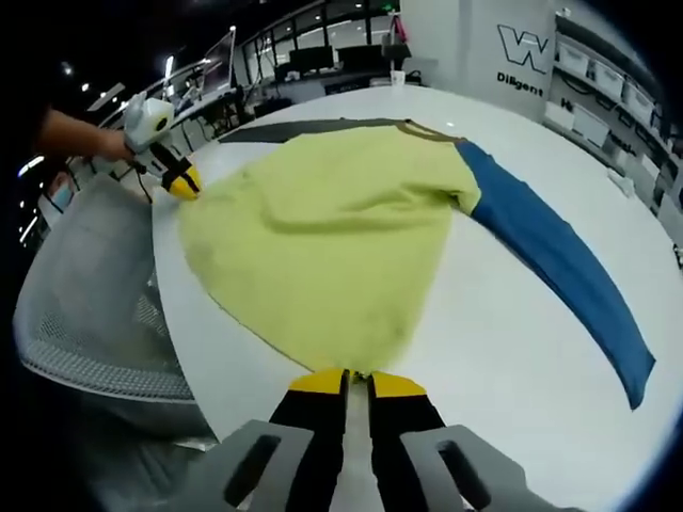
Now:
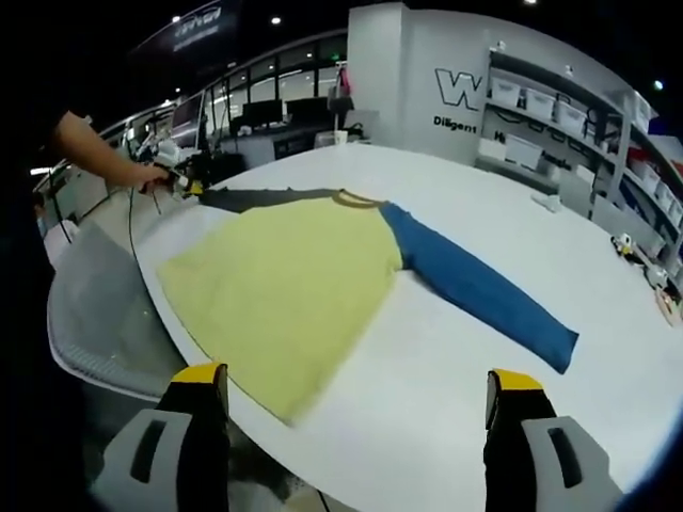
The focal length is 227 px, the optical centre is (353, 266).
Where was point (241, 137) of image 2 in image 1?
[289, 82]
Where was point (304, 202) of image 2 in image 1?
[362, 129]
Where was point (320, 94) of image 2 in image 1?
[374, 43]
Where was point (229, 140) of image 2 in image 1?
[276, 85]
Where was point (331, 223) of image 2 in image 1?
[395, 152]
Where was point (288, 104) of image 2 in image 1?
[339, 51]
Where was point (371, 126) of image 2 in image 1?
[430, 75]
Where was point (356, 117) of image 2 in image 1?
[414, 65]
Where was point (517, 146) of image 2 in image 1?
[584, 118]
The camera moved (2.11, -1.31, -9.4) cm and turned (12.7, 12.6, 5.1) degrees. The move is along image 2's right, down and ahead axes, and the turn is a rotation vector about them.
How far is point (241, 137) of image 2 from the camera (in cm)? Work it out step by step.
In image 1: (289, 82)
Lens distortion: too large to triangulate
Depth: about 211.1 cm
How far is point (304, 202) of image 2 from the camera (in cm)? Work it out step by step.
In image 1: (362, 129)
Lens distortion: too large to triangulate
Depth: about 48.1 cm
